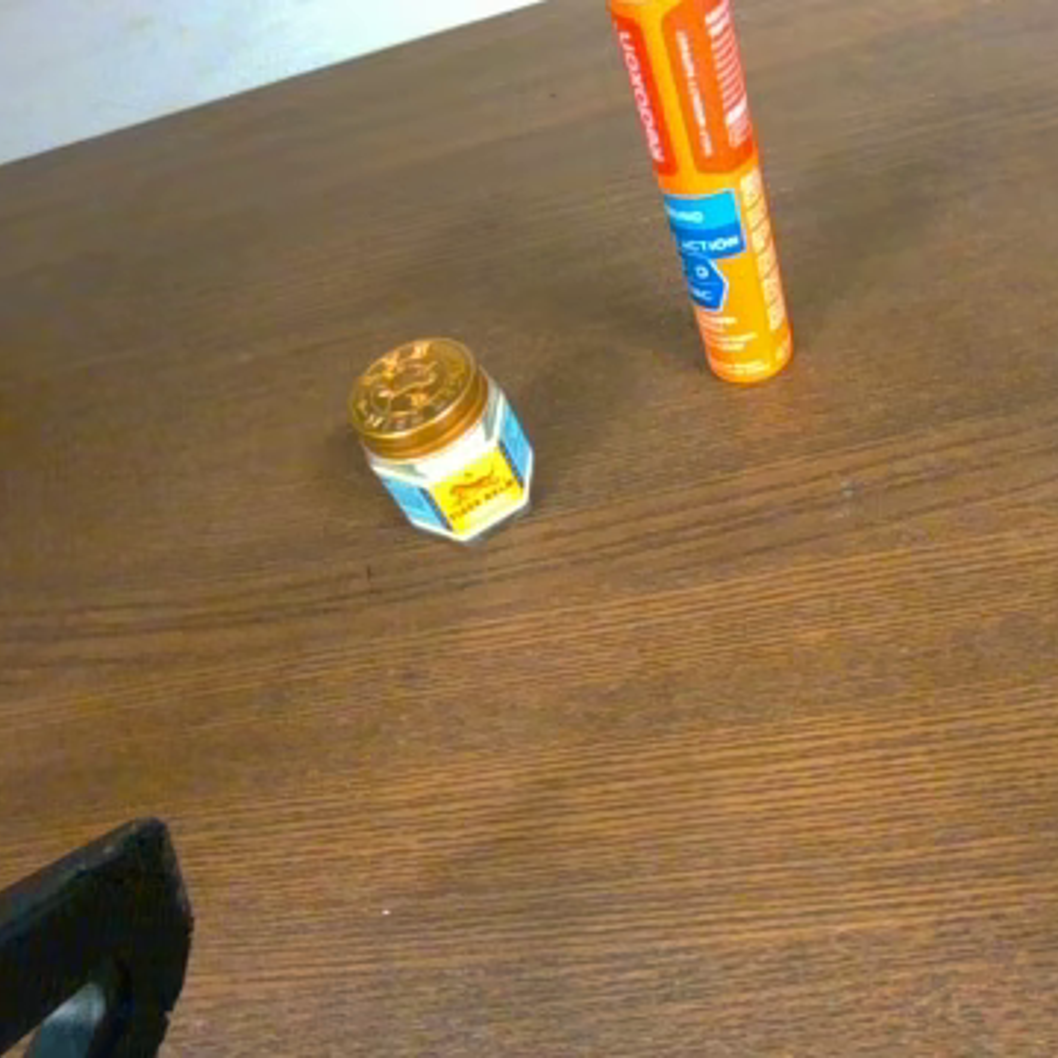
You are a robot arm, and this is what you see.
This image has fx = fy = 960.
Tell me if the small gold-lidded jar @ (439, 442) would slide into a 6.8 centimetres opening without touching the sides. Write 1 for yes and 0 for no.
1
Camera-to-small gold-lidded jar @ (439, 442) range, in centimetres? A rough figure will do. Leave out the unit.
26
camera to the orange tube @ (703, 189) distance pls
I need it in centimetres. A rough figure will do. Leave out the unit.
25
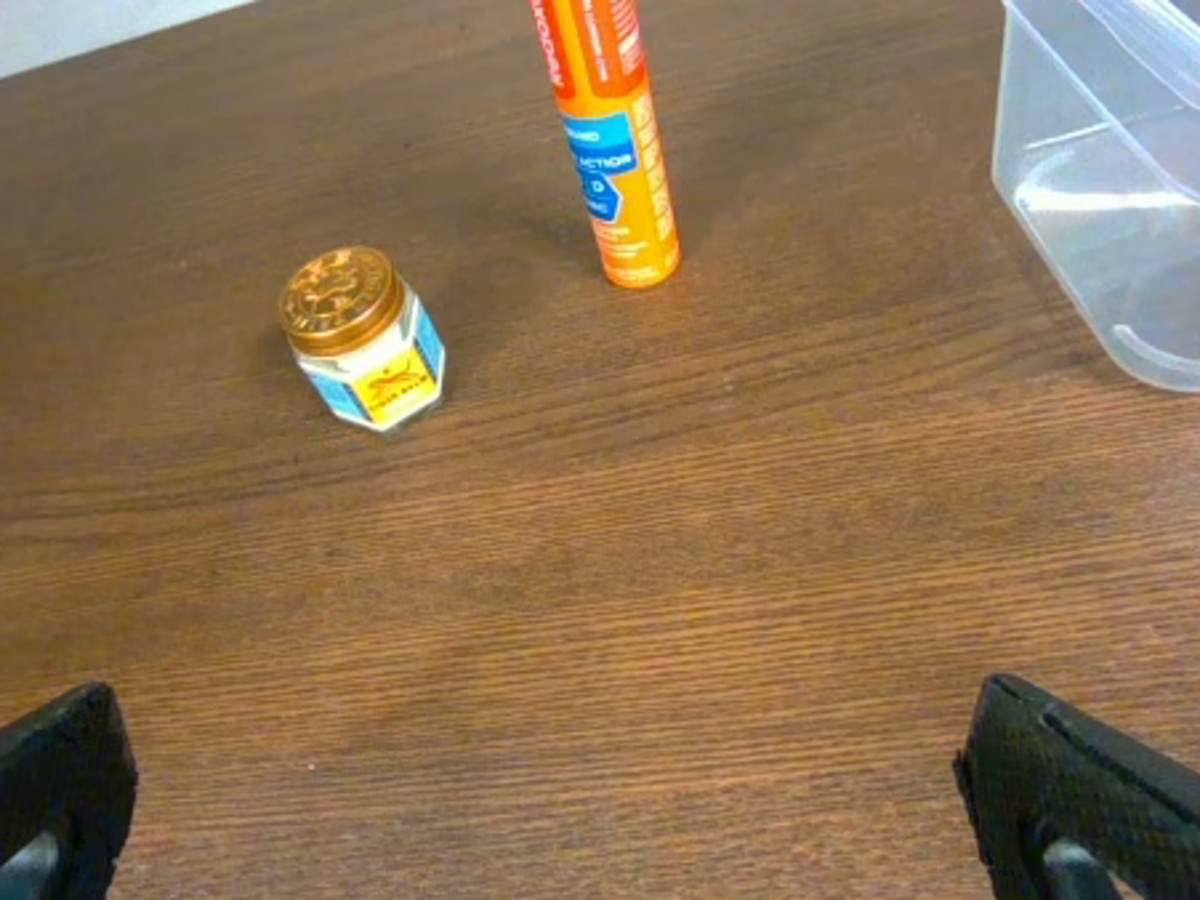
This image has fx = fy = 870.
Tell me if the jar @ (363, 342) would slide into a 2 centimetres opening without touching the sides. Write 1 for yes and 0 for no.
0
Camera-to-jar @ (363, 342) range, in centimetres? A rough figure will do. Leave out the unit.
26
